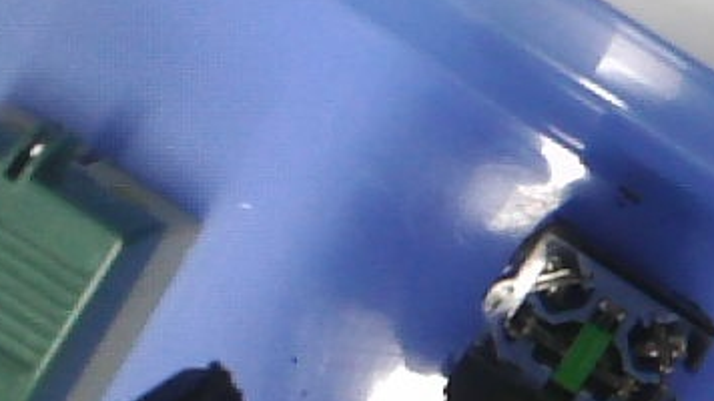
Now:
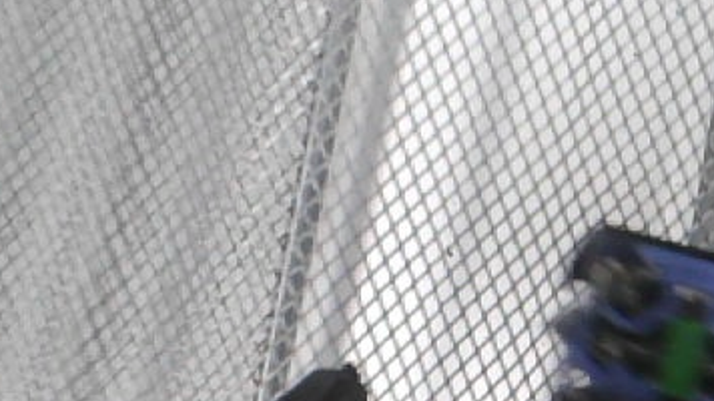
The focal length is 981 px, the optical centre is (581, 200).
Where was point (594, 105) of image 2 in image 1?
out of view
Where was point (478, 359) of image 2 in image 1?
out of view
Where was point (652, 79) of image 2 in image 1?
out of view
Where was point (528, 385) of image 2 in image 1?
out of view
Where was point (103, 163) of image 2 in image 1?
out of view
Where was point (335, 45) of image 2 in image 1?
out of view
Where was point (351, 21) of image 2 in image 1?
out of view
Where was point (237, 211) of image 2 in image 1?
out of view
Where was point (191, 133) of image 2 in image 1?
out of view
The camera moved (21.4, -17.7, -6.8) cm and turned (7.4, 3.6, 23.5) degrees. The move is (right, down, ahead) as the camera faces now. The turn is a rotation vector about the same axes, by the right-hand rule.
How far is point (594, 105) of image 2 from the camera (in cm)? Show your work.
Match in image 1: out of view, so can't triangulate
Estimated depth ≈ 26.5 cm
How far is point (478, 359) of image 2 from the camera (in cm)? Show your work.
Match in image 1: out of view, so can't triangulate
Estimated depth ≈ 26.3 cm
